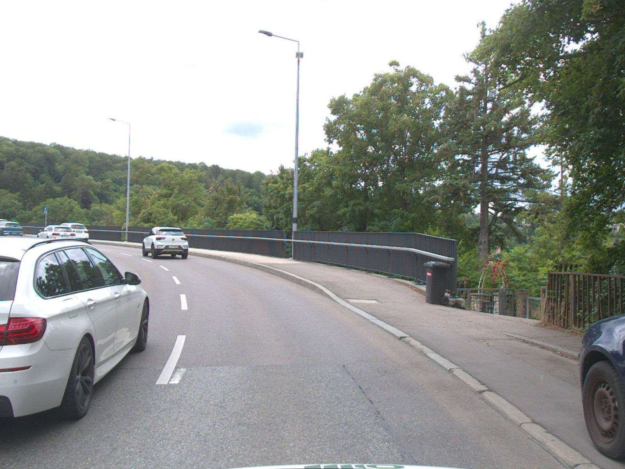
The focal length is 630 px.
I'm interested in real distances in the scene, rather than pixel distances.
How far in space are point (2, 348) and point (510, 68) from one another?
9094 mm

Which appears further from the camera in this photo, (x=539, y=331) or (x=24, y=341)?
(x=539, y=331)

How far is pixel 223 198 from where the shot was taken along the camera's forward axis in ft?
162

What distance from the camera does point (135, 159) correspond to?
6691 centimetres

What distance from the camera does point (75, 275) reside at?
5.71 metres

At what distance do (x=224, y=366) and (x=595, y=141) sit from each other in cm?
497

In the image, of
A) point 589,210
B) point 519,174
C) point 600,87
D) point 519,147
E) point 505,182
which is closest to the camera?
point 600,87

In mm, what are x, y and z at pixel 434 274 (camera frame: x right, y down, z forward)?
(2804, 890, 14486)

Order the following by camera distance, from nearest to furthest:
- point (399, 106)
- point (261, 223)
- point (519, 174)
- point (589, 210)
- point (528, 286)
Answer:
point (589, 210), point (528, 286), point (519, 174), point (399, 106), point (261, 223)

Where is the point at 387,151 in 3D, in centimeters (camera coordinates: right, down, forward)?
(348, -369, 2924)

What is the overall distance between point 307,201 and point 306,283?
1759 cm

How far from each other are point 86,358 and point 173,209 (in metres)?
60.7

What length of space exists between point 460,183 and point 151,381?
19.9 metres

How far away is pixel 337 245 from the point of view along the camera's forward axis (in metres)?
24.4

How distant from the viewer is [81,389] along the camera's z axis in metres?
5.26

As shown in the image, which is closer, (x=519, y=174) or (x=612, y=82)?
(x=612, y=82)

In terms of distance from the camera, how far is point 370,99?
29018 mm

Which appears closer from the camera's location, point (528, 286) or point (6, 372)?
point (6, 372)

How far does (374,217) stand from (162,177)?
140 feet

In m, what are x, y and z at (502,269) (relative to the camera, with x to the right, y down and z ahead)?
(6.62, 1.16, 21.91)

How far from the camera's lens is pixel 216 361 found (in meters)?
7.74

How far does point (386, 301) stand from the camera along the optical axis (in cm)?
1453

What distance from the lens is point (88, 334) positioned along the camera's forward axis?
536 centimetres
